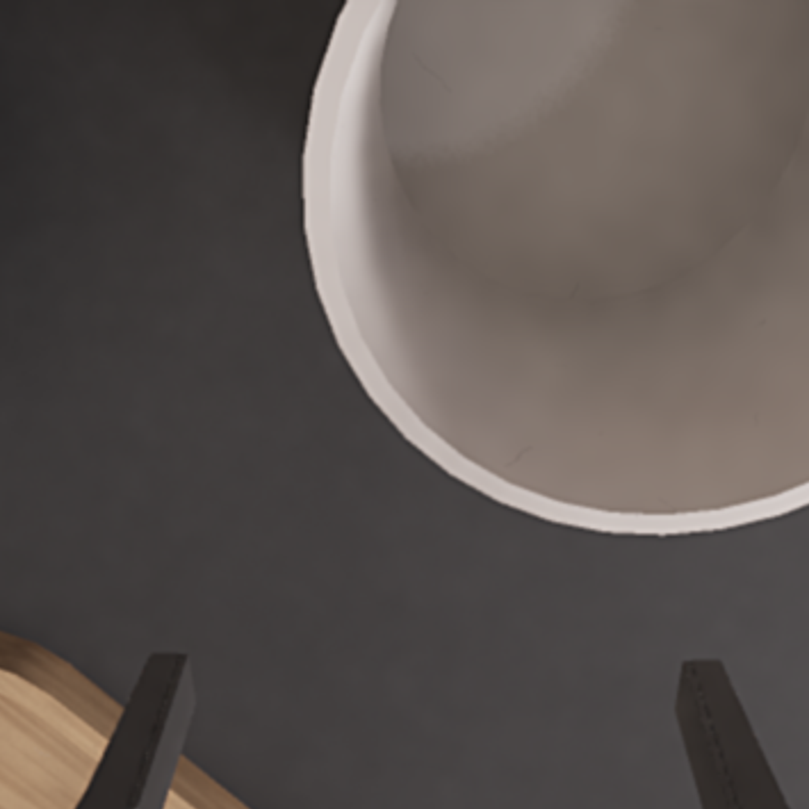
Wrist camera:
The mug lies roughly 103 millimetres from the fingertips.
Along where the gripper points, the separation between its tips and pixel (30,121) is 83 millimetres.
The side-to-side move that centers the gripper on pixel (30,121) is 84 millimetres to the left.
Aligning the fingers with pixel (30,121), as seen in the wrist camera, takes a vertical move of 73 millimetres up.
